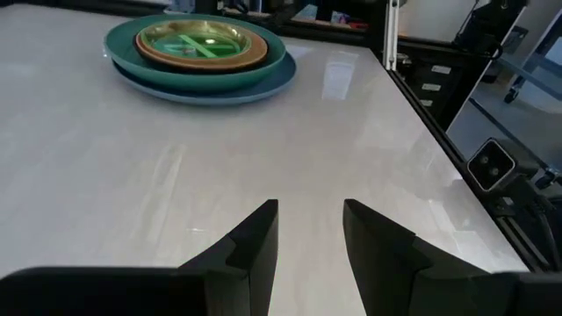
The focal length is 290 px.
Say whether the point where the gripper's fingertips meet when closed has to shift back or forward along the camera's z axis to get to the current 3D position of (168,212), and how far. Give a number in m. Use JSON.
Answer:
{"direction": "forward", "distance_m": 0.126}

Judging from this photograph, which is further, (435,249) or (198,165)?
(198,165)

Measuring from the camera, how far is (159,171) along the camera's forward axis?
269mm

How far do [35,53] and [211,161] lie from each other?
1.125 feet

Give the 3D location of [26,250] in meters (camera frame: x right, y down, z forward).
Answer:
(-0.178, 0.062, 0.196)

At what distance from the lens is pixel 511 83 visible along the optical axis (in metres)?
2.333

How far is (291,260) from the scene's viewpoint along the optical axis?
0.220 m

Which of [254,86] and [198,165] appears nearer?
[198,165]

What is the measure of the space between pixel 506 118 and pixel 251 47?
2.316 m

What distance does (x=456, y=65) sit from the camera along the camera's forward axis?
65.7 centimetres

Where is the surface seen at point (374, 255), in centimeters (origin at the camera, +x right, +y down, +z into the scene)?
(2.5, 2.6, 7.7)

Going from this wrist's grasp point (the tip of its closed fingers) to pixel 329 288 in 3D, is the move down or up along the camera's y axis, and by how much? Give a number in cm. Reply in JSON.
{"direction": "down", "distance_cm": 7.4}

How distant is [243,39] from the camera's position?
0.442 meters

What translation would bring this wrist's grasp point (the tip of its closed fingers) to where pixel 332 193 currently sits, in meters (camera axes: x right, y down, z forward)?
(0.038, 0.013, 0.172)

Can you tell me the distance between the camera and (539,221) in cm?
27.1

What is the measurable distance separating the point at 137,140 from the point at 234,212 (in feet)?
0.454

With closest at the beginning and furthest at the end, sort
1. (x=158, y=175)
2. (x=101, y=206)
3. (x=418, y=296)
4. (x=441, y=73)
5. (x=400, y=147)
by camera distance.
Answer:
(x=418, y=296) < (x=101, y=206) < (x=158, y=175) < (x=400, y=147) < (x=441, y=73)

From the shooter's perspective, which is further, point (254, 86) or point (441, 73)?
point (441, 73)

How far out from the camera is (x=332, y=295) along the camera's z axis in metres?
0.204

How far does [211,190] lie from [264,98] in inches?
7.33

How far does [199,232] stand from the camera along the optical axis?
8.94 inches

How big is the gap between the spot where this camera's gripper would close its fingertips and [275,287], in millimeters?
118

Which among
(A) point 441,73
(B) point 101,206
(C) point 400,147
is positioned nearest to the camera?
(B) point 101,206

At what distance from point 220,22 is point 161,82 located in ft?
0.627

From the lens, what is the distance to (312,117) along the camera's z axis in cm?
38.2

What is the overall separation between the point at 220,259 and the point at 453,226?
279 mm

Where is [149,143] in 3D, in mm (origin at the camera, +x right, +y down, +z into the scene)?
(-140, -18, 297)
